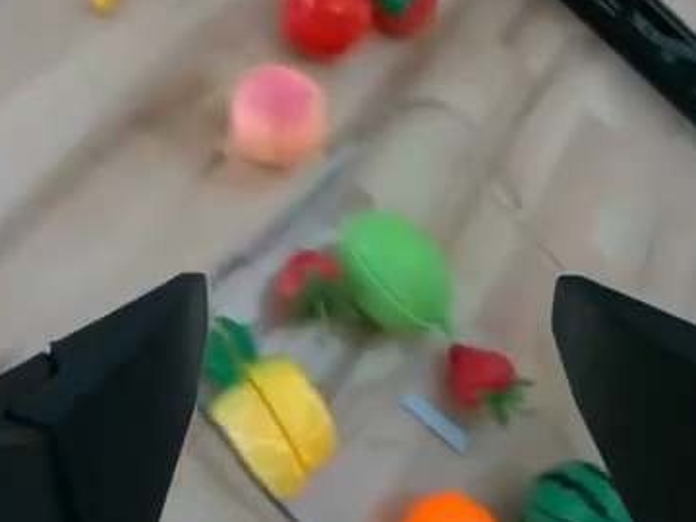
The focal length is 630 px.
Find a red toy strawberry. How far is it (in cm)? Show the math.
Position in the image: (482, 379)
Opposite edges: (474, 406), (496, 352)
Size in pixels = sqrt((496 - 474)**2 + (406 - 352)**2) = 58 px
True size ~ 3.1 cm
Distance from the camera = focal length * true size / size in pixels = 630 * 3.1 / 58 = 33.7 cm
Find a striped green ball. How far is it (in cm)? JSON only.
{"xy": [577, 505], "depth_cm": 28.6}
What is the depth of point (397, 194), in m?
0.38
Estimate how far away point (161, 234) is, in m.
0.31
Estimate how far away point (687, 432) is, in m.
0.07
